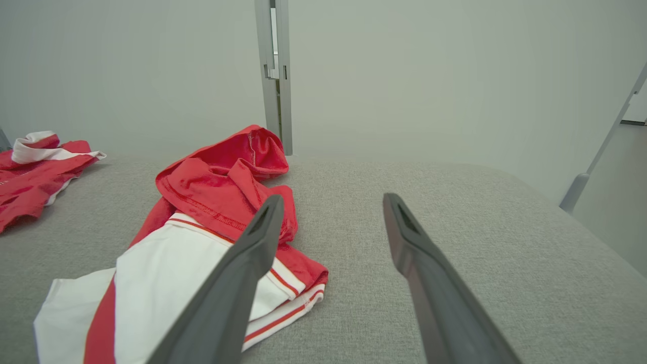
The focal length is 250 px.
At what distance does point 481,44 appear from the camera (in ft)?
2.068

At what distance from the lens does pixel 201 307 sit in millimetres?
60

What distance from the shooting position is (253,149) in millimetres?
381

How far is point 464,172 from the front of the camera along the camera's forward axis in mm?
460

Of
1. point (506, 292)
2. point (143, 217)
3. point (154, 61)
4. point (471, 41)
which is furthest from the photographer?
point (154, 61)

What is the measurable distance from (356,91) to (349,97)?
2.8 centimetres

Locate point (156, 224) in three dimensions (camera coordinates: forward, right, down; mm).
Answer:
(256, -172, 45)

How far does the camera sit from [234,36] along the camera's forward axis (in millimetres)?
652

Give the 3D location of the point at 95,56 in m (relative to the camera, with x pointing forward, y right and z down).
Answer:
(0.689, -0.658, -0.361)

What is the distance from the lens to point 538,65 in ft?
2.115

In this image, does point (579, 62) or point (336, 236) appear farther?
point (579, 62)

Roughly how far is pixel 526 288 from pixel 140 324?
33.3cm

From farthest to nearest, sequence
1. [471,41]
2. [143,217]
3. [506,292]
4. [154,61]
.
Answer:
[154,61] > [471,41] > [143,217] > [506,292]

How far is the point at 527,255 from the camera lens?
0.907 ft

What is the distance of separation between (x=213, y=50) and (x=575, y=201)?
1.259m

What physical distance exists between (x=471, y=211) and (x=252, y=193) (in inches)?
11.53

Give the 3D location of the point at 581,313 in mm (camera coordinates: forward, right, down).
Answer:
(218, 242, 123)

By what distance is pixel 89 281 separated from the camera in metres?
0.218

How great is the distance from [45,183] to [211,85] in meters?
0.487

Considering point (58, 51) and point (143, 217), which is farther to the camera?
point (58, 51)

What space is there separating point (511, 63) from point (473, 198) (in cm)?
51.6

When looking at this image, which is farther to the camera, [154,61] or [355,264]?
[154,61]

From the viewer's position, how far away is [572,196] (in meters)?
0.824
